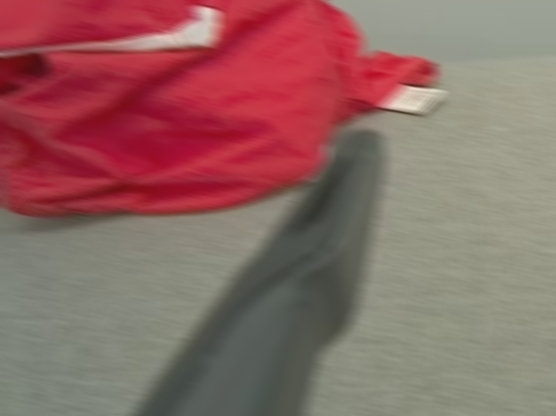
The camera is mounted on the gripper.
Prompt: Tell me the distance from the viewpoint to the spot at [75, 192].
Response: ~35.3 cm

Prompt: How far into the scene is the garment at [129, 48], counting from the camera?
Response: ~34.1 cm

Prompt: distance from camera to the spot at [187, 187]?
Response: ~34.8 cm

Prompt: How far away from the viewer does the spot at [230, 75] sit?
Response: ~34.7 cm

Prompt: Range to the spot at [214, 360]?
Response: ~7.3 cm

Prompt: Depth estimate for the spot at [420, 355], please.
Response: ~24.0 cm

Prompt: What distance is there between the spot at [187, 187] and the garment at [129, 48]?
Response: ~7.4 cm

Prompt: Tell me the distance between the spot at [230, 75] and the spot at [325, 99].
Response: ~4.9 cm

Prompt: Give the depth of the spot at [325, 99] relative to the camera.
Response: ~35.0 cm

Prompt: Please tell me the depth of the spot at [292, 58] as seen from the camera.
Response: ~35.3 cm

